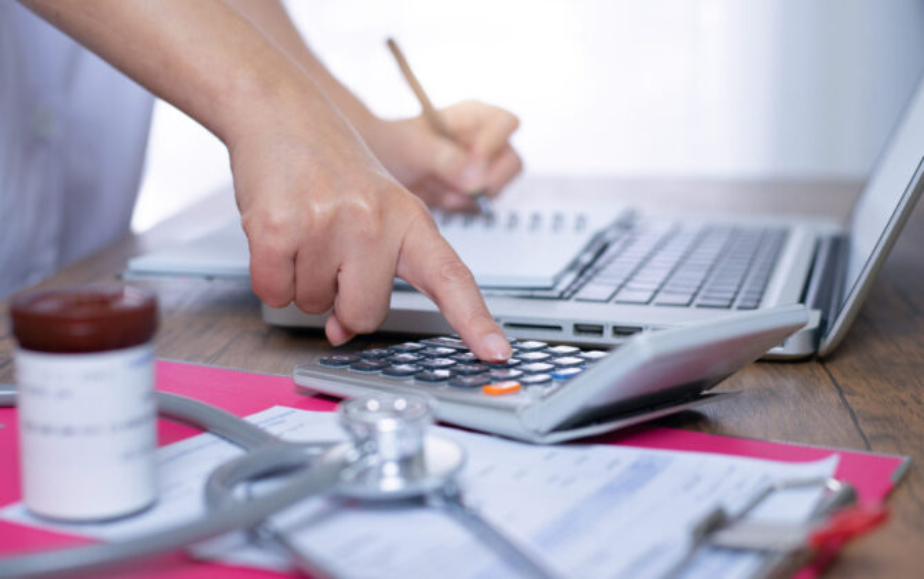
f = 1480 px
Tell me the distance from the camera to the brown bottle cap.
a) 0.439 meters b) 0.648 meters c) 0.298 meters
a
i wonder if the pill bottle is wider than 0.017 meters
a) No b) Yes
b
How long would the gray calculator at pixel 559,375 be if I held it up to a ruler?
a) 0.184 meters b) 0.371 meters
a
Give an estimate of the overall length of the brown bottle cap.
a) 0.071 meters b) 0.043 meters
b
